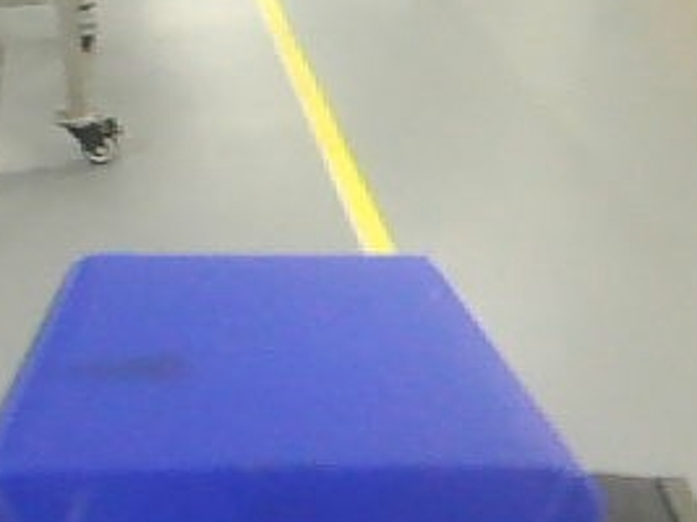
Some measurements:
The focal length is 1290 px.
Prompt: The point at (411, 400) closer than 0.18 metres to the lens?
Response: Yes

Prompt: what is distance of the point at (674, 463) to the camera
Response: 1.72 metres

Prompt: What's the depth to the point at (108, 330)?
Response: 0.11 metres

Prompt: Which is farther away in this picture, the point at (186, 233) or the point at (27, 434)?
Response: The point at (186, 233)

Prompt: what depth is the point at (664, 110) at
Response: 2.73 metres

Prompt: i need the depth for the point at (330, 230)
Response: 2.27 metres

Prompt: How far does the point at (108, 330) sit from the point at (27, 434)?
Response: 0.02 metres

